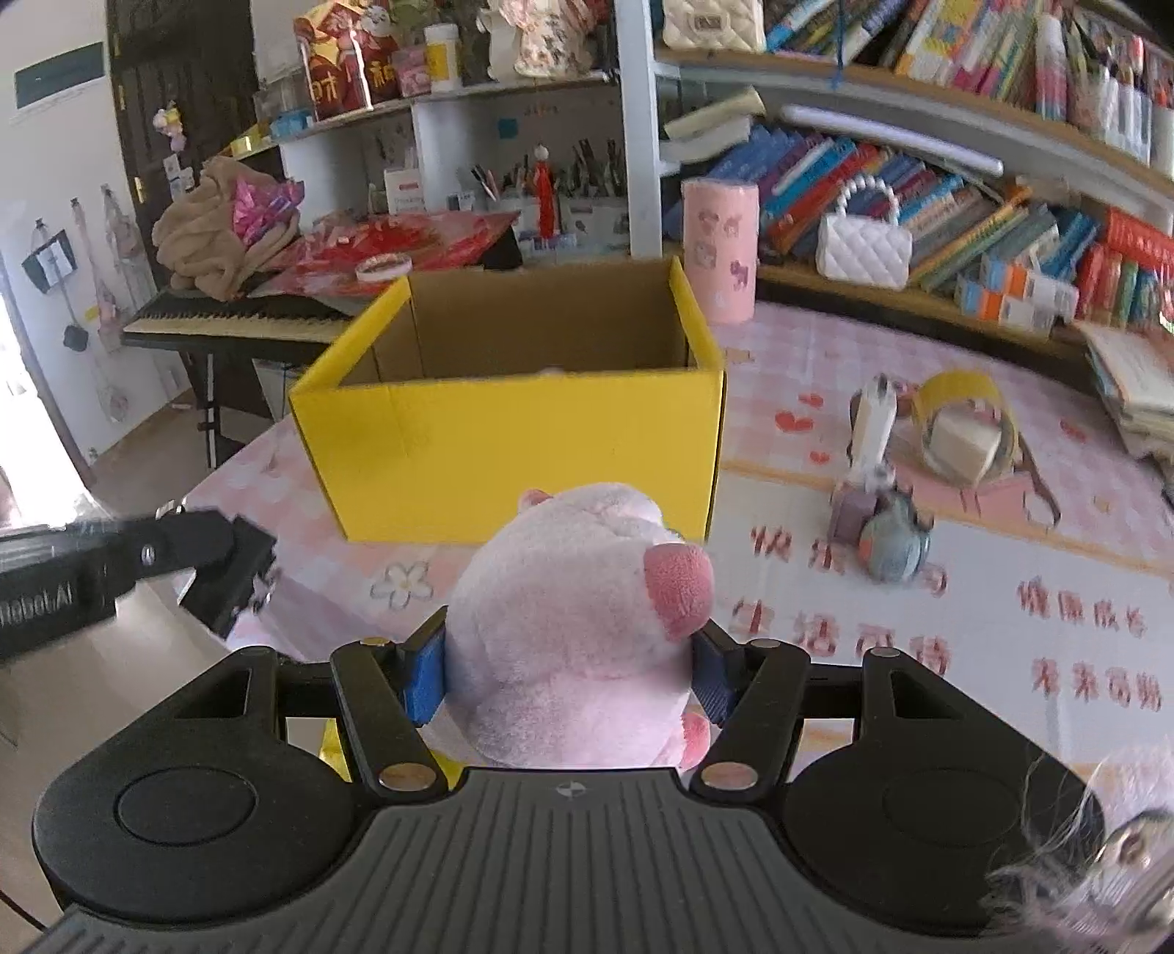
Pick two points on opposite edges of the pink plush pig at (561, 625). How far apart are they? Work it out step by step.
True span ≈ 5.5 cm
Edges: (446, 625), (701, 626)
Span in the image = √((701 - 446)² + (626 - 625)²) = 255 px
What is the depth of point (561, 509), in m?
0.128
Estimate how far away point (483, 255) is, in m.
0.721
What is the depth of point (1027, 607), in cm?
25.7
